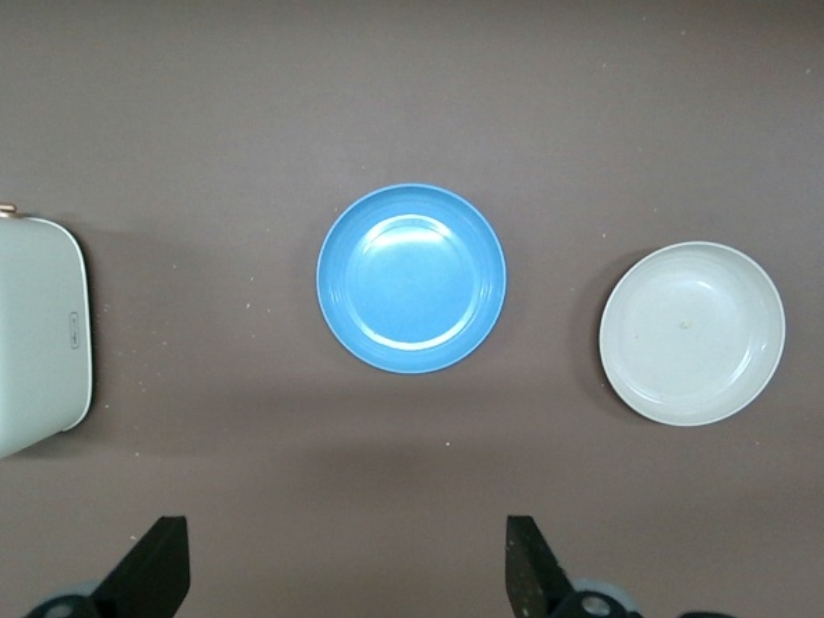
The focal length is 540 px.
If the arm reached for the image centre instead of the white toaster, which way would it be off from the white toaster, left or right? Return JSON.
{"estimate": "right"}
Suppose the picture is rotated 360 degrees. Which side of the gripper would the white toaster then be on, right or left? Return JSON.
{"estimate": "left"}
